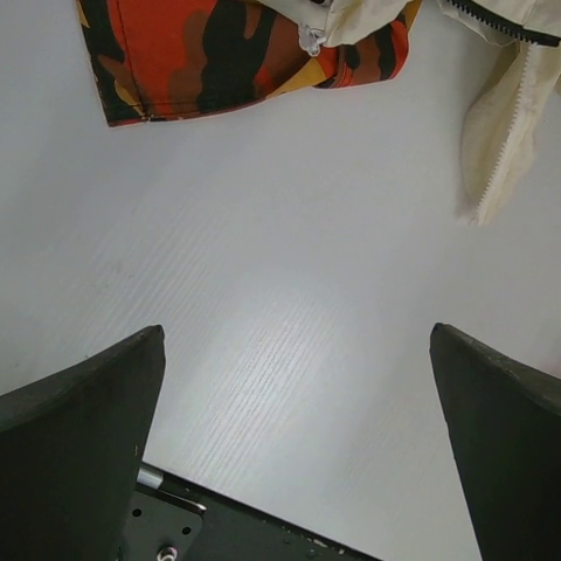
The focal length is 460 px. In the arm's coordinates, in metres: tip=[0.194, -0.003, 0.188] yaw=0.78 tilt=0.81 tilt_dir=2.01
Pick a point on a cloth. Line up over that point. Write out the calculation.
Cloth: at (170, 59)
Going straight down, the gripper lands at: (214, 277)
Offset right in the image ≈ -0.026 m
Offset up in the image ≈ 0.139 m
Image right, in the arm's axes = (cos(yaw), sin(yaw)) = (cos(0.78), sin(0.78)) = (0.711, 0.703)
Image up, in the arm's axes = (-sin(yaw), cos(yaw)) = (-0.703, 0.711)
Move = offset right * image right + offset up * image up = -0.026 * (0.711, 0.703) + 0.139 * (-0.703, 0.711) = (-0.116, 0.081) m
New position = tip + move = (0.194, -0.003) + (-0.116, 0.081) = (0.078, 0.078) m
Length of the move = sqrt((-0.116)^2 + 0.081^2) = 0.141 m
Already lined up (within 0.02 m)? 0.141 >= 0.02, so no
